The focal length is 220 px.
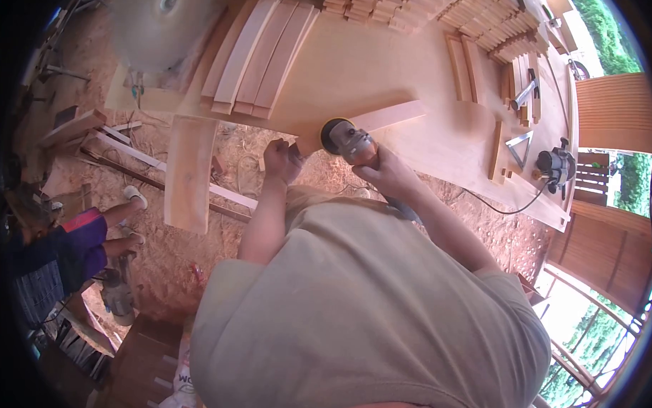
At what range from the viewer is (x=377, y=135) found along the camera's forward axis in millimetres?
539

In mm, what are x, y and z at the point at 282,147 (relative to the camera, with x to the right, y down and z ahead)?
(-112, -146, 547)

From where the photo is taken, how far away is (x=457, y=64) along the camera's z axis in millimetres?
488

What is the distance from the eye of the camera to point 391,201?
491mm

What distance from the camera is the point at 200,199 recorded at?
52.5 cm

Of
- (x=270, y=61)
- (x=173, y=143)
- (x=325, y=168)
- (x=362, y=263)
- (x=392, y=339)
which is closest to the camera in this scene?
(x=392, y=339)

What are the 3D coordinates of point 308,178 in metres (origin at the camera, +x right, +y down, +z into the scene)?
(-0.106, -0.160, 1.352)

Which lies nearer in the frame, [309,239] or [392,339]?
[392,339]

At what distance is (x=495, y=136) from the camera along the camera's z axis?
56.2cm

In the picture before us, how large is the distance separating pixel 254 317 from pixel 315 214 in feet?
0.817

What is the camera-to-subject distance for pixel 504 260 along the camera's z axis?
5.397 feet

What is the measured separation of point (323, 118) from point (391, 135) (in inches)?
7.29

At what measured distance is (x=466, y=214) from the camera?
4.838 feet

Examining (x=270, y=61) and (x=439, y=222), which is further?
(x=270, y=61)

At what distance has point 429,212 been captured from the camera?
379mm

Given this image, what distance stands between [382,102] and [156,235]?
1602mm

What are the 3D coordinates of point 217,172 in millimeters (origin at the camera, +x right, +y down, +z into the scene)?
(-661, -186, 1210)

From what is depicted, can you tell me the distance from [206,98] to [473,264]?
698 mm

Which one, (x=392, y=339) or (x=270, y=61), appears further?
(x=270, y=61)

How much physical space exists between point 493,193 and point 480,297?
0.632 meters

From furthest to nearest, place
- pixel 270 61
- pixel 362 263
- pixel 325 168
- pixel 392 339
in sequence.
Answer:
pixel 325 168, pixel 270 61, pixel 362 263, pixel 392 339

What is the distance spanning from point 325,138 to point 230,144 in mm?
946

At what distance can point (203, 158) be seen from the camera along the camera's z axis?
1.668 ft
